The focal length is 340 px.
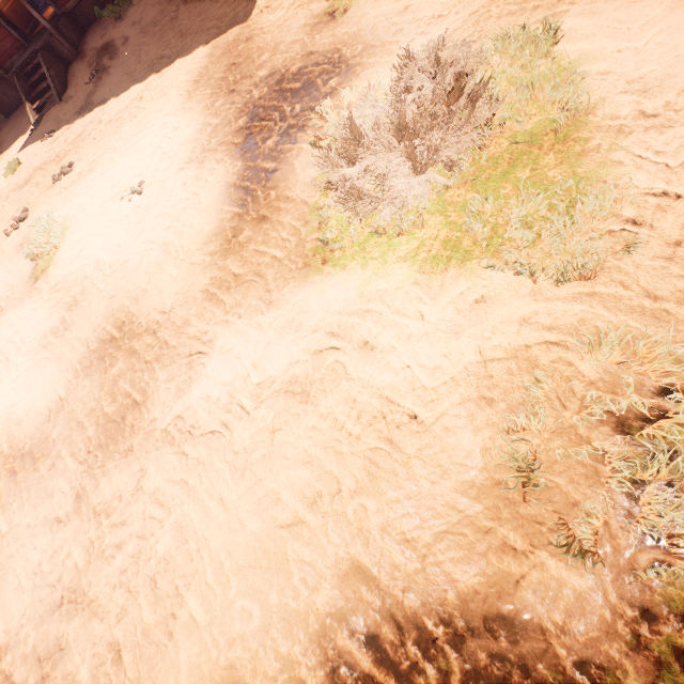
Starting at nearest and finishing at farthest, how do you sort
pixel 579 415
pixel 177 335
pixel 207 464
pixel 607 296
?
pixel 579 415, pixel 607 296, pixel 207 464, pixel 177 335

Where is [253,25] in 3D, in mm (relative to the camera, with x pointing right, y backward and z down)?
(-1507, -5844, -5415)

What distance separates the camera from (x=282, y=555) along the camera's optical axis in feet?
7.16

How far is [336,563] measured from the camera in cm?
204

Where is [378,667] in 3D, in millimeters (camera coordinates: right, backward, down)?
(189, -1751, 1666)

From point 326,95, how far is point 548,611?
4875 millimetres

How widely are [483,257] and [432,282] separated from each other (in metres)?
0.37

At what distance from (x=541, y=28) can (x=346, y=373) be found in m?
3.46

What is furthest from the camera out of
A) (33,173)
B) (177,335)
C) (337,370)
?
(33,173)

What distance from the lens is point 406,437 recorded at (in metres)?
2.14

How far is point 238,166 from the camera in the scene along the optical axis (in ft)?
13.6

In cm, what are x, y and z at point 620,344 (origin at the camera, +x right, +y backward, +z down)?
(141, -174, 1)

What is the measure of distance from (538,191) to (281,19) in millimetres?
5620

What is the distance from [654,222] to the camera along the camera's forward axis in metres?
2.00

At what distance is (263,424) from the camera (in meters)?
2.62

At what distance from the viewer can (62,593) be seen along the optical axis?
9.27ft

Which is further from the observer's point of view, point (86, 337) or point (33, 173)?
point (33, 173)

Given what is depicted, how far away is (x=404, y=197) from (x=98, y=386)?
372cm

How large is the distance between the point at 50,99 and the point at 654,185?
50.7 ft

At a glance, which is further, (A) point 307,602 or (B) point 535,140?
(B) point 535,140

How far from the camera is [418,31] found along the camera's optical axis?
3.66 m

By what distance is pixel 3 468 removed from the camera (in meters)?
3.96

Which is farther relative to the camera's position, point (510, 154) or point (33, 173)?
point (33, 173)
